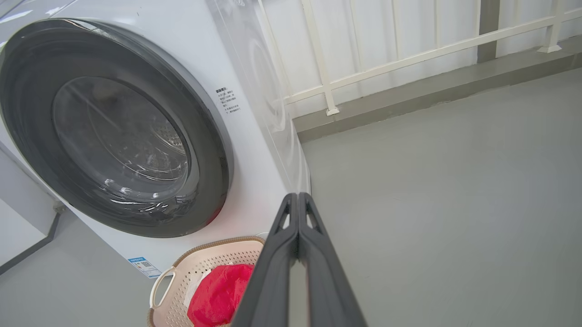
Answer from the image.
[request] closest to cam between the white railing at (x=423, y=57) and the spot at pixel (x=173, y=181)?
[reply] the spot at pixel (x=173, y=181)
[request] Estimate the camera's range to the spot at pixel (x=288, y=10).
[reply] approx. 1190 millimeters
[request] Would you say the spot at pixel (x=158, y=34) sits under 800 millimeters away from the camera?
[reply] yes
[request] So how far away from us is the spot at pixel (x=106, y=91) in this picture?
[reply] approx. 447 millimeters
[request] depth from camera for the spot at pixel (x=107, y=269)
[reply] approx. 986 millimeters
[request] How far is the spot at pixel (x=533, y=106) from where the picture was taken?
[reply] approx. 902 millimeters
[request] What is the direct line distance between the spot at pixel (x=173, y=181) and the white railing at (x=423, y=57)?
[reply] approx. 1384 millimeters
